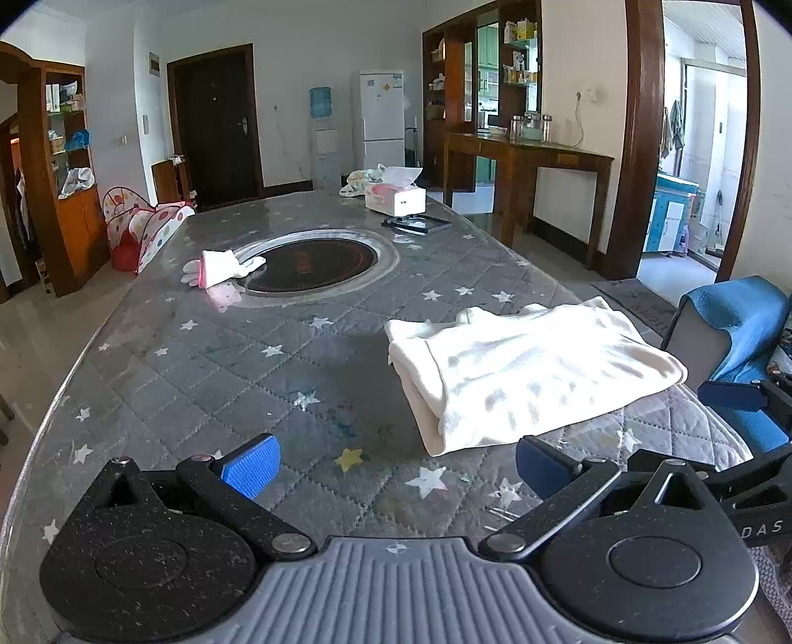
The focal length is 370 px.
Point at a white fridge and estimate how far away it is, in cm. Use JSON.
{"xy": [377, 92], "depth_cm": 332.8}
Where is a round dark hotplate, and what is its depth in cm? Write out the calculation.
Location: (306, 264)
Edges: (250, 274), (376, 253)
Apparent span = sqrt((376 - 250)^2 + (274 - 253)^2) = 128 px
Physical span: about 20.9 cm
Distance = focal length * physical span / apparent span = 370 * 20.9 / 128 = 60.4 cm
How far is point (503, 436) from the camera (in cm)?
25.5
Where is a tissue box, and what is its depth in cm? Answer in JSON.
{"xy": [383, 197], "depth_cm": 75.9}
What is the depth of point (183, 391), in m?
0.321
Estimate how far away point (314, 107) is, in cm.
357.0
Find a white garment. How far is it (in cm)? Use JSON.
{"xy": [485, 379], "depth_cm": 29.4}
